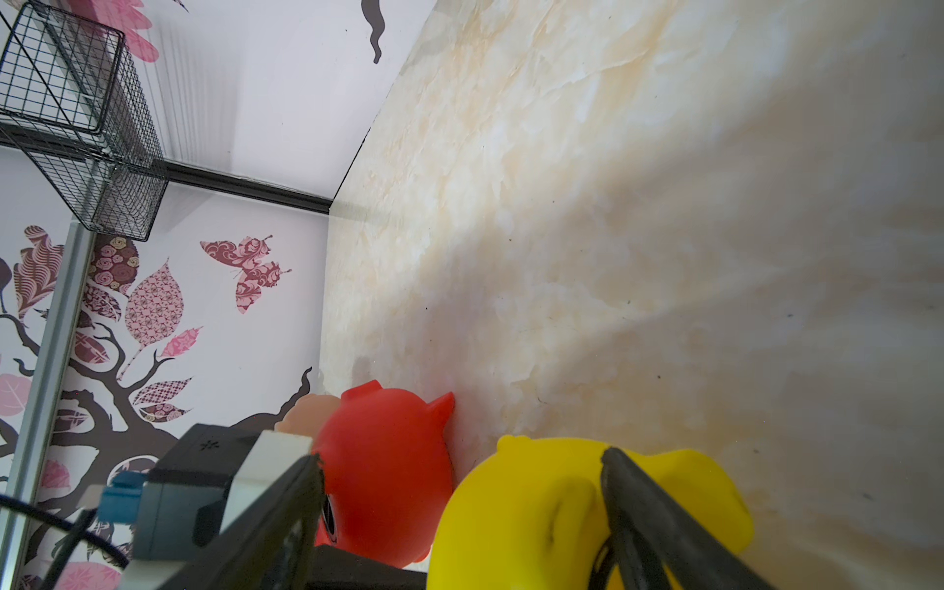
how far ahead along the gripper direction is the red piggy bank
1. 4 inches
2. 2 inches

1

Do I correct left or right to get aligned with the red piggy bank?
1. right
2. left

2

